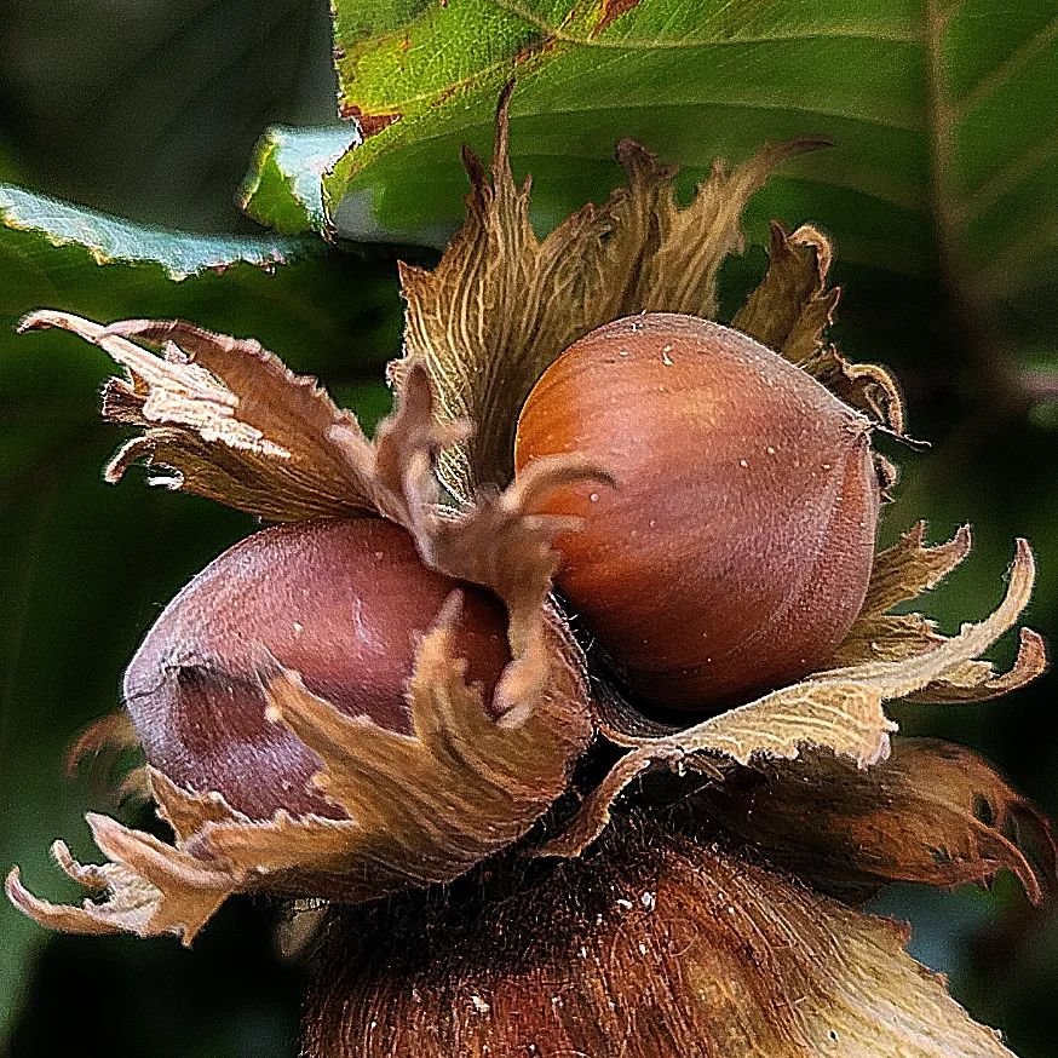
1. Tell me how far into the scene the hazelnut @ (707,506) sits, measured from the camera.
That's 92 mm.
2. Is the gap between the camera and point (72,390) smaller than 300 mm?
Yep
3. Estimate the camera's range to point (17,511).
The camera is 137 mm from point (17,511).
